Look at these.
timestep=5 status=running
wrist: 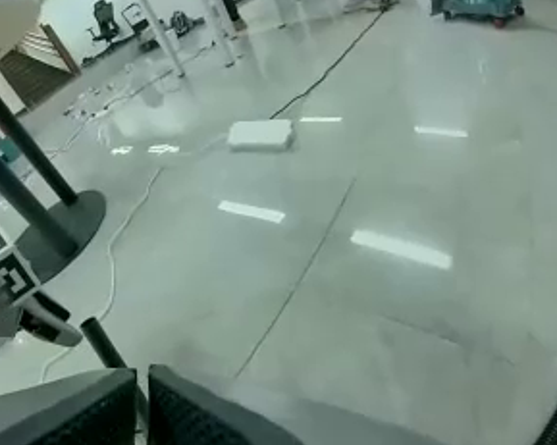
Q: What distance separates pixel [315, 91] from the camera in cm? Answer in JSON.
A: {"answer_cm": 118.4}
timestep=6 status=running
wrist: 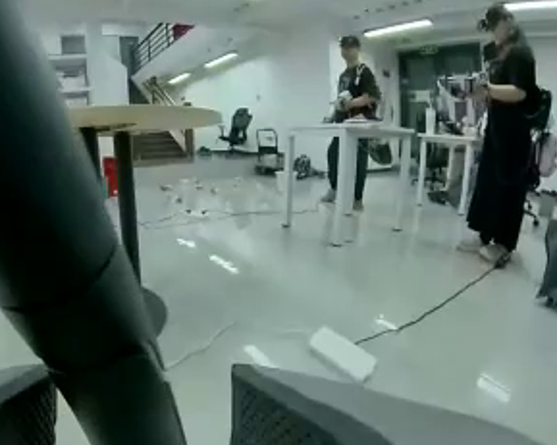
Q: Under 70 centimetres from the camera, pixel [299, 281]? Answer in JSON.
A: {"answer": false}
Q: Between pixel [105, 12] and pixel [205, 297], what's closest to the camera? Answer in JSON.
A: {"answer": "pixel [205, 297]"}
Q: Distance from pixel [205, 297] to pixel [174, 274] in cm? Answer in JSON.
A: {"answer_cm": 28.4}
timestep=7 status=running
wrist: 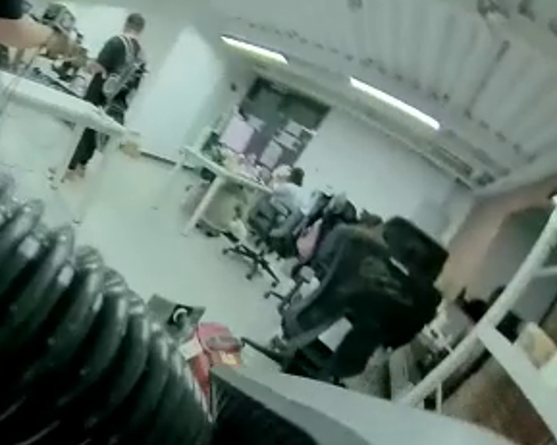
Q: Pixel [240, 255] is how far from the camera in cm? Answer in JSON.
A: {"answer_cm": 347.7}
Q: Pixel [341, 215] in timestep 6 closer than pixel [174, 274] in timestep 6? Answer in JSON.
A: {"answer": false}
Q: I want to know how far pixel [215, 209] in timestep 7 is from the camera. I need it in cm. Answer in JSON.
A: {"answer_cm": 351.4}
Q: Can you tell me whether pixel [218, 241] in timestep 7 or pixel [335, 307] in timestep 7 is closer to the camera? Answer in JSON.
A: {"answer": "pixel [335, 307] in timestep 7"}
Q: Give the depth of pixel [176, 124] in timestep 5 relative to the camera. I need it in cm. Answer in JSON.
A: {"answer_cm": 136.9}
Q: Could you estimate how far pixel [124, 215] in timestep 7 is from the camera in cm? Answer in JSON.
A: {"answer_cm": 237.9}
